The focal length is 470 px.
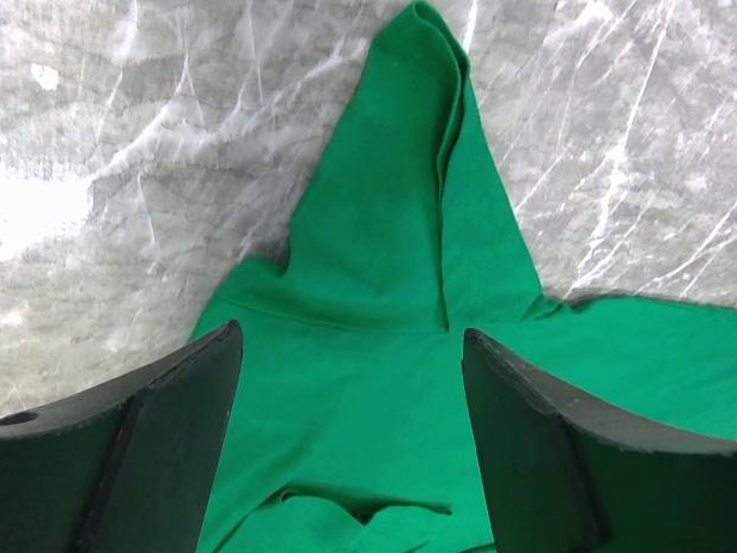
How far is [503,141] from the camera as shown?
8.67 inches

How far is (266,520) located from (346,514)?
0.054 meters

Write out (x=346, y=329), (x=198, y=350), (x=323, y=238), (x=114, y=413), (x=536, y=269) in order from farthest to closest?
(x=536, y=269), (x=346, y=329), (x=323, y=238), (x=198, y=350), (x=114, y=413)

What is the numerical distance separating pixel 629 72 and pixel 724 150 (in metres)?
0.104

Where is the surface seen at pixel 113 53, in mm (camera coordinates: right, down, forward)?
(-82, -72, 150)

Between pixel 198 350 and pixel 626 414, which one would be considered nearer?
pixel 626 414

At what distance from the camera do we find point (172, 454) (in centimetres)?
9.9

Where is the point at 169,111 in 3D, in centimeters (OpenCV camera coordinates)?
(-7.0, -5.8, 16.4)

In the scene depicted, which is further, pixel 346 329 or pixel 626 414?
pixel 346 329

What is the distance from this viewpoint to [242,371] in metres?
0.223

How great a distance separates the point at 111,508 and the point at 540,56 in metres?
0.222

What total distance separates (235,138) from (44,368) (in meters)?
0.123

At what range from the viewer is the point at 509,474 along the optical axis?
10.0 cm

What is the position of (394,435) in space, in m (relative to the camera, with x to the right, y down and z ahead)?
(0.016, 0.098, 0.287)

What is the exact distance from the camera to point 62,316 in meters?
0.184

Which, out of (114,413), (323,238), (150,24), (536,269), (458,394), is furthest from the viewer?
(458,394)

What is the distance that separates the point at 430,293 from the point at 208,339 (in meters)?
0.137

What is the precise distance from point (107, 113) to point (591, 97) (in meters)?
0.211

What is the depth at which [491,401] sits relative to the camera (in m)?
0.114

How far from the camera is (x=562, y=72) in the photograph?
214mm

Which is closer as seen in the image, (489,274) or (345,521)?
(489,274)

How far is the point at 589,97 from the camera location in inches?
8.89

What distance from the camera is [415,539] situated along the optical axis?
0.355m
